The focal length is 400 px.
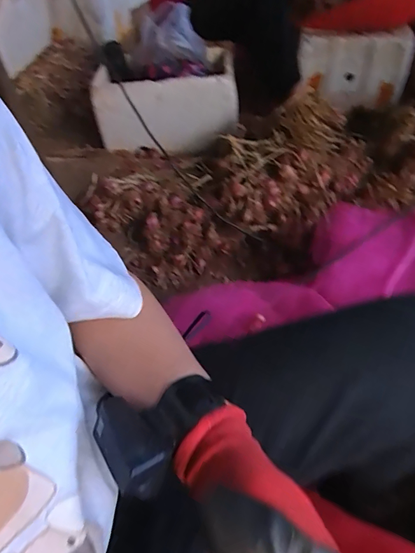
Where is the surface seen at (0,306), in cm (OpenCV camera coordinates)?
(-11.7, 1.7, 22.4)

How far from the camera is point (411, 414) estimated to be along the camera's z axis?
1.190ft

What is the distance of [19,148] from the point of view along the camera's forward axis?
0.785 feet

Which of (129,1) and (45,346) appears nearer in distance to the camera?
(45,346)

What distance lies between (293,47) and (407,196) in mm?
736

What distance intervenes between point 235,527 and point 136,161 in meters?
1.38

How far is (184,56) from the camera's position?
1.29 meters

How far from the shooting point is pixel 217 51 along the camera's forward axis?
1.49 m

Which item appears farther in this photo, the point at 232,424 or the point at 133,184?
the point at 133,184

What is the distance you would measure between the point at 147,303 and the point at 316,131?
2.933 feet

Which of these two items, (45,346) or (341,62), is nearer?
(45,346)

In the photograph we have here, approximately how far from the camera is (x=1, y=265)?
0.723 feet

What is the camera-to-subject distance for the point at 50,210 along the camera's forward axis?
258 millimetres

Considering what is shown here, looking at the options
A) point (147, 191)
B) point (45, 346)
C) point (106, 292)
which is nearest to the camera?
point (45, 346)

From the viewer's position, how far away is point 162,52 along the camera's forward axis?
1.33 m

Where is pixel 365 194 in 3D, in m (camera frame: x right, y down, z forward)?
(0.402, -0.208, 1.008)

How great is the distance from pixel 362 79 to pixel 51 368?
1661 mm

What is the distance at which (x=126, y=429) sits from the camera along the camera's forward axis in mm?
271

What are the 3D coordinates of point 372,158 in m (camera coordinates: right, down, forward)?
(0.430, -0.308, 1.034)

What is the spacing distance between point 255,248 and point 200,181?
243mm

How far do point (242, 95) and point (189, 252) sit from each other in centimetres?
82.6

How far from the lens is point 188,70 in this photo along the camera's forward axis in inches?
55.25

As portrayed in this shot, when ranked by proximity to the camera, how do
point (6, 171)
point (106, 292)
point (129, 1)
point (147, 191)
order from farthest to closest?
1. point (129, 1)
2. point (147, 191)
3. point (106, 292)
4. point (6, 171)
